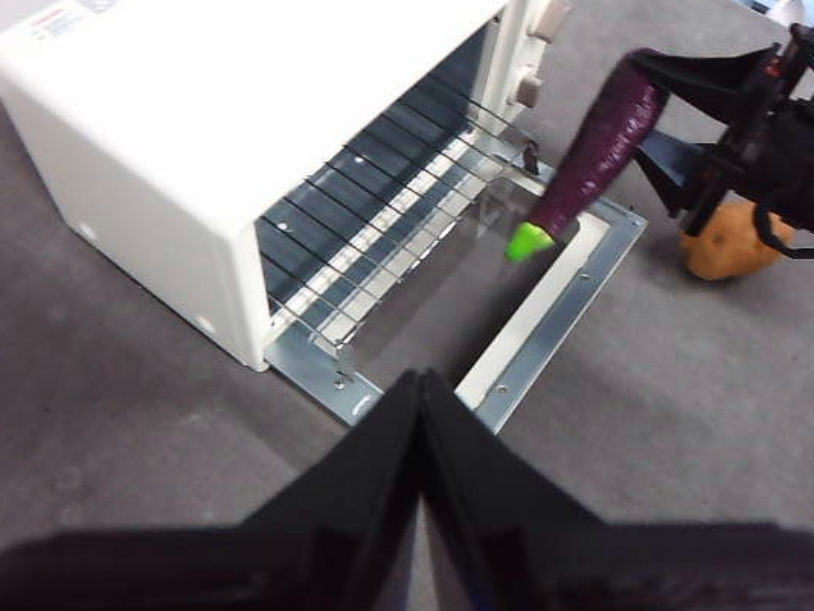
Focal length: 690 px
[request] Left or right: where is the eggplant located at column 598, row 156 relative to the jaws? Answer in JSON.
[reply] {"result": "right"}
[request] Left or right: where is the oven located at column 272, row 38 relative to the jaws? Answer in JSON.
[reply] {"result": "left"}
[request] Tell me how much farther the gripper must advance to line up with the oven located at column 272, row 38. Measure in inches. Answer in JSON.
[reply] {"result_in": 13.2}
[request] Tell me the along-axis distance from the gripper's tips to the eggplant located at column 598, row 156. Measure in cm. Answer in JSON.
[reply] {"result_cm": 34.9}
